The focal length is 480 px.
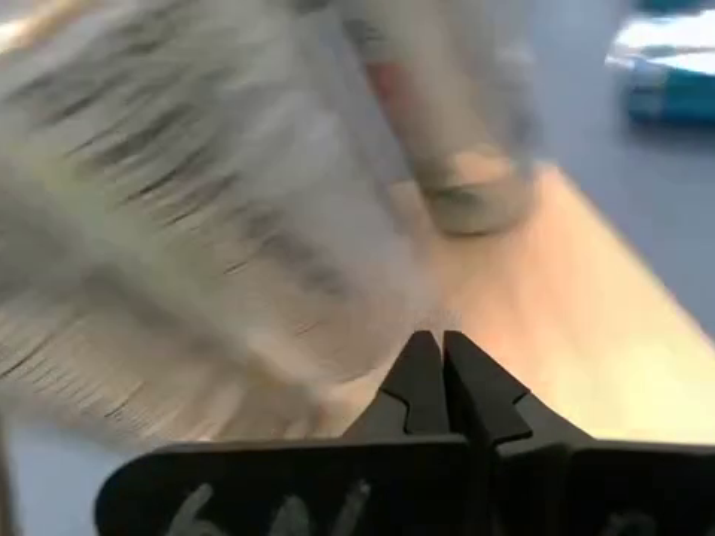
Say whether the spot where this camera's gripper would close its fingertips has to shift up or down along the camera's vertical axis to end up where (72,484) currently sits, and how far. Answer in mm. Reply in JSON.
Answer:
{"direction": "down", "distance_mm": 102}

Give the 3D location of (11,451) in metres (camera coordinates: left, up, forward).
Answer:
(0.217, -0.116, 0.319)

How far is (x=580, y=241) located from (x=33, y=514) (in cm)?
32.0

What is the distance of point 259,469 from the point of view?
0.118 ft

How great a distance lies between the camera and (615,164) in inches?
9.68

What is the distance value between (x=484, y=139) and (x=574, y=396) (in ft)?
0.304

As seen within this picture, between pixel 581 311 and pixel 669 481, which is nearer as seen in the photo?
pixel 669 481

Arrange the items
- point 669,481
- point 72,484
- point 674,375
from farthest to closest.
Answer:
point 72,484 → point 674,375 → point 669,481

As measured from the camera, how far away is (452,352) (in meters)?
0.089

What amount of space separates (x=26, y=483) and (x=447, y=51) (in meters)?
0.331

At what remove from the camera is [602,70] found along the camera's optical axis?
0.970 feet

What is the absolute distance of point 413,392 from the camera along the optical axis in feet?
0.239

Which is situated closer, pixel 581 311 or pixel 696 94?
pixel 581 311

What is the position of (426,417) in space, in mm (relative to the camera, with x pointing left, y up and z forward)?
(-10, -20, 65)

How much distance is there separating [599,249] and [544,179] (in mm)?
45

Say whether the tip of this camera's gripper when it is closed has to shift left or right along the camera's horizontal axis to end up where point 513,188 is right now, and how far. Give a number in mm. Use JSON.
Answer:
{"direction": "right", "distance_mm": 41}

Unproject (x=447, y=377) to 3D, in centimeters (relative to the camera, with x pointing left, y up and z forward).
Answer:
(-1.6, -1.9, 8.2)

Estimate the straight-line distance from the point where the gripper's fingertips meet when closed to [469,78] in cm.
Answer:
9.1

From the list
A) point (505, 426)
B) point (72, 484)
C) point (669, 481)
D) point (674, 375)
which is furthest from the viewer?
point (72, 484)

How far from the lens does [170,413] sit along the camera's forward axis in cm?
12.4

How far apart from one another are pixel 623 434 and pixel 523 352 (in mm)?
41

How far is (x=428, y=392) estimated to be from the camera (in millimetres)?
73

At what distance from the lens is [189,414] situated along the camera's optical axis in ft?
0.411

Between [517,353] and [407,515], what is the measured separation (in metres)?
0.144

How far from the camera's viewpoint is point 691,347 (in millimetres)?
144

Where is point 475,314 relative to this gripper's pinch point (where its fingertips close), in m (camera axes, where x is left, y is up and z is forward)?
(-0.027, 0.001, 0.077)

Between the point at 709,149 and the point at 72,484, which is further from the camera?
the point at 72,484
